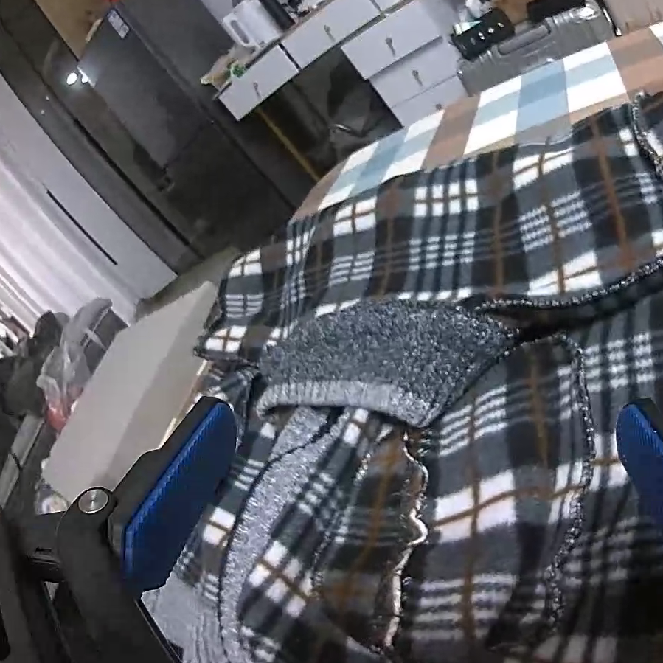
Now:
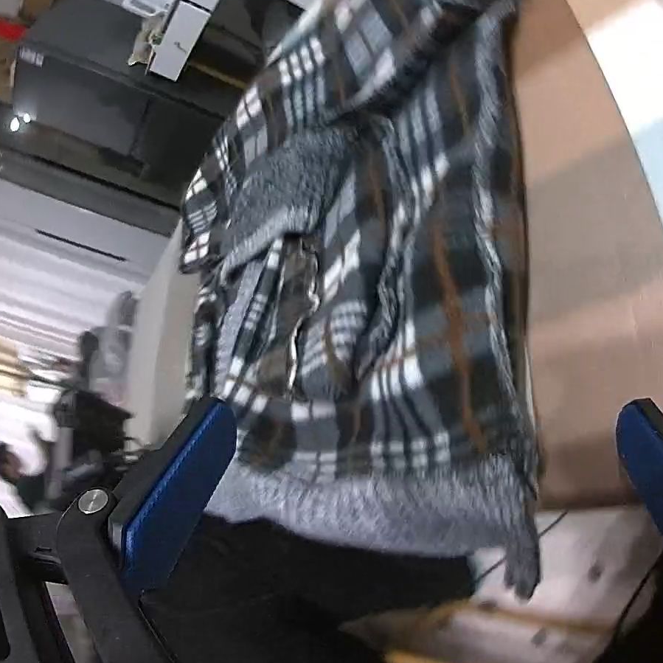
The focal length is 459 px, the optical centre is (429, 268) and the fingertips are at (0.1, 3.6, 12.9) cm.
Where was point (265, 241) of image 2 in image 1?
[342, 401]
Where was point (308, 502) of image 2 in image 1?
out of view
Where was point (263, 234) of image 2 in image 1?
[342, 392]
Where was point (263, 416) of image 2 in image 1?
[300, 623]
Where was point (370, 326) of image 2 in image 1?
[522, 607]
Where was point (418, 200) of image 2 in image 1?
[607, 467]
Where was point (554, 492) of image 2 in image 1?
out of view
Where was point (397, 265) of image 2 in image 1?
[573, 547]
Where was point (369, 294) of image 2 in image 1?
[523, 567]
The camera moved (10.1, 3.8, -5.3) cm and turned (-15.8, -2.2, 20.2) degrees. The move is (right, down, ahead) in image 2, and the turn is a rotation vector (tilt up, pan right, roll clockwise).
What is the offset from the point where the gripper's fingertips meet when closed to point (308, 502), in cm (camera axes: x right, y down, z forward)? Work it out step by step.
Match in image 1: out of view, so can't triangulate
Depth ≈ 20.0 cm
Right of the camera ≈ -6.0 cm
Down from the camera ≈ 11.6 cm
Offset = (right, down, depth) − fingertips = (-6.0, 11.6, 20.0) − (0.1, 3.6, 12.9) = (-6.1, 8.0, 7.1) cm
Between the fingers? no
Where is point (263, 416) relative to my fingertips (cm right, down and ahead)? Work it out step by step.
Match in image 1: (300, 623)
Lens distortion: too large to triangulate
Depth ≈ 25.9 cm
Right of the camera ≈ -10.2 cm
Down from the camera ≈ 9.1 cm
Offset = (right, down, depth) − fingertips = (-10.2, 9.1, 25.9) − (0.1, 3.6, 12.9) = (-10.3, 5.5, 13.0) cm
Between the fingers? no
